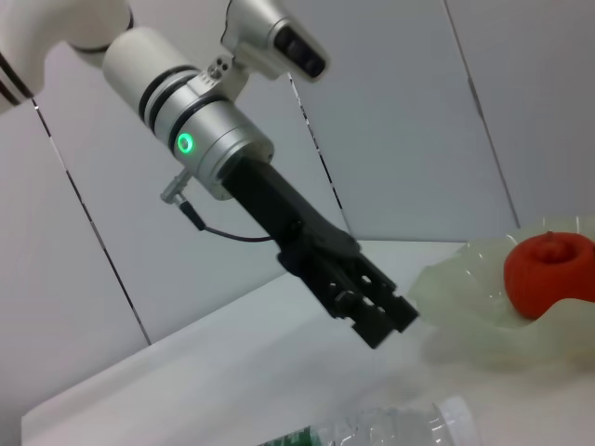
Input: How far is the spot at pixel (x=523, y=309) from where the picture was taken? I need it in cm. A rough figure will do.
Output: 50 centimeters.
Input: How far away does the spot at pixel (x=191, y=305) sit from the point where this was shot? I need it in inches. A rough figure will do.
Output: 37 inches.
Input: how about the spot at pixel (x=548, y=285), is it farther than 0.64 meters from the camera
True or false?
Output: False.
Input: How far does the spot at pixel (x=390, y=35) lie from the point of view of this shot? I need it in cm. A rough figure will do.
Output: 74 centimeters.
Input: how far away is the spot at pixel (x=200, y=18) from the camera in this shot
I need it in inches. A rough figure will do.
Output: 36 inches.
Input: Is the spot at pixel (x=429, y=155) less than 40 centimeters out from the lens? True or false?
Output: False.
